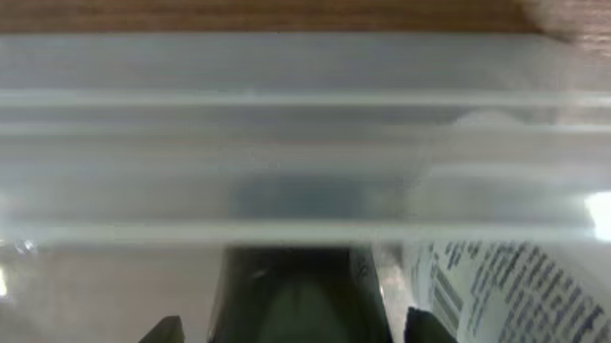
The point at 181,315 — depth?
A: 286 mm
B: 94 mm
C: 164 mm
C
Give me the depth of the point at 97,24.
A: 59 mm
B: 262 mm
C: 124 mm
C
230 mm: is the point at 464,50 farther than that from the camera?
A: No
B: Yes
A
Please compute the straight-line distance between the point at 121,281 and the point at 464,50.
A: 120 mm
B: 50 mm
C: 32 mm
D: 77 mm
A
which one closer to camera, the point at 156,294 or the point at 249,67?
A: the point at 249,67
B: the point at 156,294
A
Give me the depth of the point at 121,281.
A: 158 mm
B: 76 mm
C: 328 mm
A
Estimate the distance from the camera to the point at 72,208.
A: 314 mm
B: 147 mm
B
